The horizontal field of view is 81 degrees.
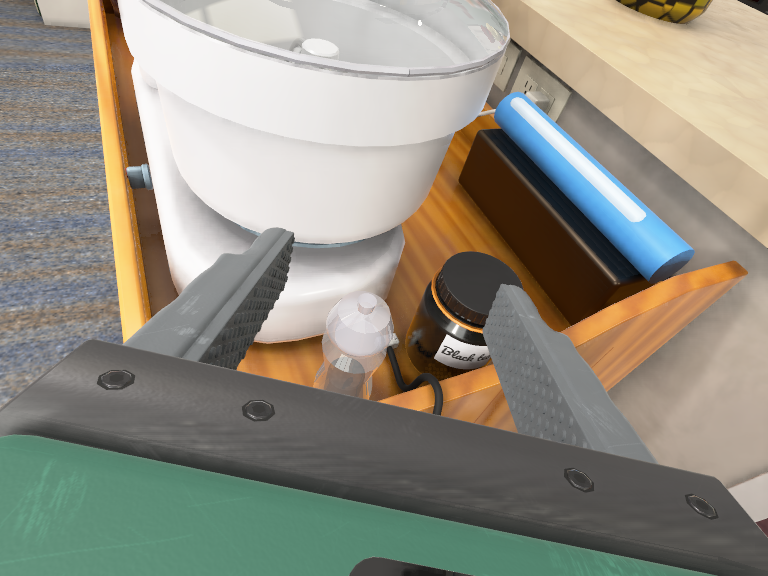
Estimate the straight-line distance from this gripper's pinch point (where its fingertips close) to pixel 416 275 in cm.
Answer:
37.4

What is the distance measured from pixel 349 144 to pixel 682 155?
400 mm

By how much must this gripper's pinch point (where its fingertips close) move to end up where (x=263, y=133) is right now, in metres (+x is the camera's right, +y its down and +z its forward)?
(-0.084, -0.102, 0.118)

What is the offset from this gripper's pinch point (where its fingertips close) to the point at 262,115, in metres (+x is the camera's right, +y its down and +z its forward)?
(-0.078, -0.105, 0.093)

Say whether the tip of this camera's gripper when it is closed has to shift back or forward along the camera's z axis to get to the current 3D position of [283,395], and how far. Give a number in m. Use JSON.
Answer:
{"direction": "back", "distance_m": 0.114}

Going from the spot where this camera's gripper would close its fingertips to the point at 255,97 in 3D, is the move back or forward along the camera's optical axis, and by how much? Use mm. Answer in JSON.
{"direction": "forward", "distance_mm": 85}

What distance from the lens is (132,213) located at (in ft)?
1.564

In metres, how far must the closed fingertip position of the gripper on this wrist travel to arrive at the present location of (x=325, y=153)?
0.164

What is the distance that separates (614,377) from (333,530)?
62.8 centimetres

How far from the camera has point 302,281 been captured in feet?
1.306

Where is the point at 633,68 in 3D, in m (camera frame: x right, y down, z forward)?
(0.306, -0.269, 0.555)

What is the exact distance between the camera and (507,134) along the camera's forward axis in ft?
2.060

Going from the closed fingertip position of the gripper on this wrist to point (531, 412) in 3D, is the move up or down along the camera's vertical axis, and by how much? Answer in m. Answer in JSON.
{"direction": "down", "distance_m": 0.037}

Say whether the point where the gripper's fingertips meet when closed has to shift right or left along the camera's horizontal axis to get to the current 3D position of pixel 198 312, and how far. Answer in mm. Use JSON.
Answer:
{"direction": "left", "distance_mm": 47}

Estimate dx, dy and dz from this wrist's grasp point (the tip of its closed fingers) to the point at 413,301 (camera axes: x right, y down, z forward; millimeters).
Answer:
(31, 17, 343)

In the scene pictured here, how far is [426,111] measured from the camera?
298mm

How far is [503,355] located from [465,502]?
0.105 meters

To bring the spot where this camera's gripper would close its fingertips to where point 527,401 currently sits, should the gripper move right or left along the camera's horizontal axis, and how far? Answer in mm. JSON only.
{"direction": "right", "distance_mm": 39}

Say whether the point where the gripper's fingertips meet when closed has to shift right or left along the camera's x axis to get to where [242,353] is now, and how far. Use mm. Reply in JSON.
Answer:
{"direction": "left", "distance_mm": 44}

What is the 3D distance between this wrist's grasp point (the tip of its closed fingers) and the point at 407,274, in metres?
0.371
